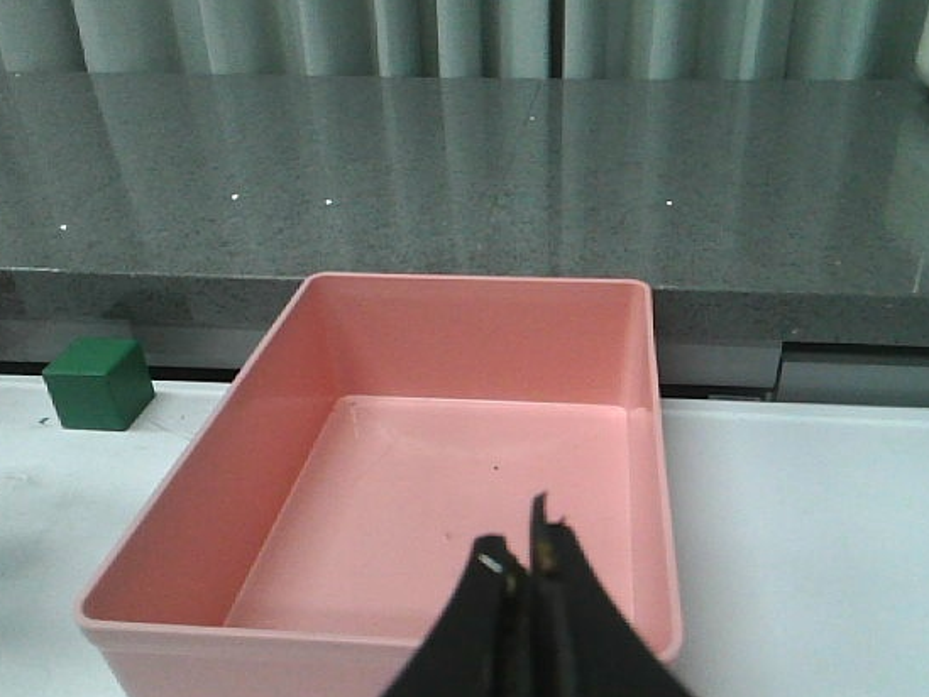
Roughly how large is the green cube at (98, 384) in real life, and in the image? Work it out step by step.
True span ≈ 6.6 cm
Edges: (98, 339), (98, 428)
Span in pixels = 428 − 339 = 89 px
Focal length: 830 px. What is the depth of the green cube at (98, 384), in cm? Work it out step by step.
Depth = focal length × true span ÷ span in pixels = 830 × 6.6 ÷ 89 = 61.6 cm
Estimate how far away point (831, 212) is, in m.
0.695
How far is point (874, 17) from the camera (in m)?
1.051
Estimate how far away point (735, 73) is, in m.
1.111
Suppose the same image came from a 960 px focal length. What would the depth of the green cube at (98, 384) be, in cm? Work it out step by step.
Depth = focal length × true span ÷ span in pixels = 960 × 6.6 ÷ 89 = 71.2 cm
